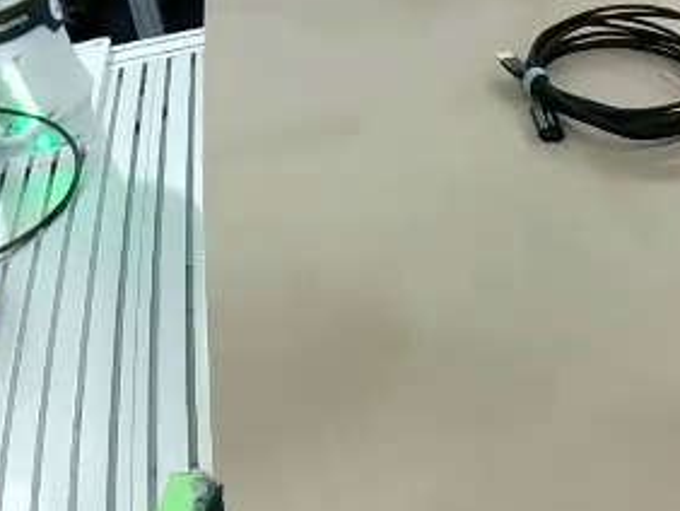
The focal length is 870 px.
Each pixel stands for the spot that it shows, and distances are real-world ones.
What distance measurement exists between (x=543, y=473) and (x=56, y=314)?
0.485 metres

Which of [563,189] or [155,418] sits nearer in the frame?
[563,189]

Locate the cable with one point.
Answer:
[630,73]

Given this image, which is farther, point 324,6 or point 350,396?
point 324,6

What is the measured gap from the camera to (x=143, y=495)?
0.578 metres

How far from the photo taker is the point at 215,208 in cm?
55.4

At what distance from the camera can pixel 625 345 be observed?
425mm

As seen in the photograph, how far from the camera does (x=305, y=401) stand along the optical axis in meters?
0.430

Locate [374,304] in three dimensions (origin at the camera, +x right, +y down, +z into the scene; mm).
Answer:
(19, 27, 471)

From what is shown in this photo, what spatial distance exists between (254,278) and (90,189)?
415 mm

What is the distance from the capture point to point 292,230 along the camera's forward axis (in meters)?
0.528

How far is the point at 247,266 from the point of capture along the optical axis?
0.510 m

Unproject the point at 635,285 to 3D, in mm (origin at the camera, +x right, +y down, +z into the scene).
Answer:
(160, 16, 455)

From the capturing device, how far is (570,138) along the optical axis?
55.8cm

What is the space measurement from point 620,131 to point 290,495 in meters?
0.317

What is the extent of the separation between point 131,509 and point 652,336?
363 millimetres

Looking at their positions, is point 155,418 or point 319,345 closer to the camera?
point 319,345

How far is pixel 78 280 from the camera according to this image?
2.473ft
